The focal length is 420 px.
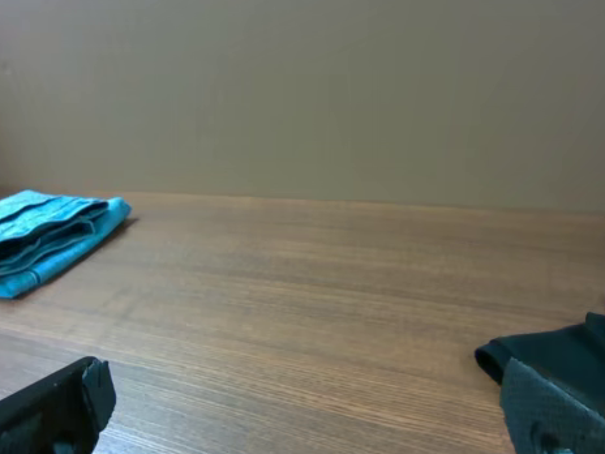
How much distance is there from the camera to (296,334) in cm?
39.3

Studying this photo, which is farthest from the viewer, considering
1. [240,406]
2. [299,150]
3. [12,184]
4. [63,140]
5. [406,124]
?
[12,184]

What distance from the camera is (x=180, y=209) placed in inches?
27.37

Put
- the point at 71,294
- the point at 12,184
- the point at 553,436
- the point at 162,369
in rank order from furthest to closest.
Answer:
the point at 12,184, the point at 71,294, the point at 162,369, the point at 553,436

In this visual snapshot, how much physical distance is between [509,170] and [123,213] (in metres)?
0.562

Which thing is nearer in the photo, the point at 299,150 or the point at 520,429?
the point at 520,429

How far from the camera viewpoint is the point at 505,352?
32.5 cm

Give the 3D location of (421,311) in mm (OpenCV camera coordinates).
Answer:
(115, 80, 404)

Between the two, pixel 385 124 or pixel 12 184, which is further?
pixel 12 184

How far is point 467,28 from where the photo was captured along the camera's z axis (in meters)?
0.490

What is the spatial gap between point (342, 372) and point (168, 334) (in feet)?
0.571

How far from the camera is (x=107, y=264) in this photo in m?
0.553

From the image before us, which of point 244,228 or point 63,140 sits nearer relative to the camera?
point 244,228

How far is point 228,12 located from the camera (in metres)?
0.582

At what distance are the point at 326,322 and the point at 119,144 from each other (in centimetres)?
56.0

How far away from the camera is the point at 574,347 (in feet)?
1.077

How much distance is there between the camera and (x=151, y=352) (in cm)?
38.9

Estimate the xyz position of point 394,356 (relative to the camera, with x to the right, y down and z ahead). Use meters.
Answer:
(0.078, 0.109, 0.355)

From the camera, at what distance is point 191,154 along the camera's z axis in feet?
2.358

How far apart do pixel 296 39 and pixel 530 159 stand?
1.127 ft

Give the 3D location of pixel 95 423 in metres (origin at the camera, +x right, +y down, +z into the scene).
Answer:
(-0.044, 0.042, 0.091)

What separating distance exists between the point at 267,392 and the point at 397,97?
0.404 meters

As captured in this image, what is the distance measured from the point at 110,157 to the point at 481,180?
0.643 m
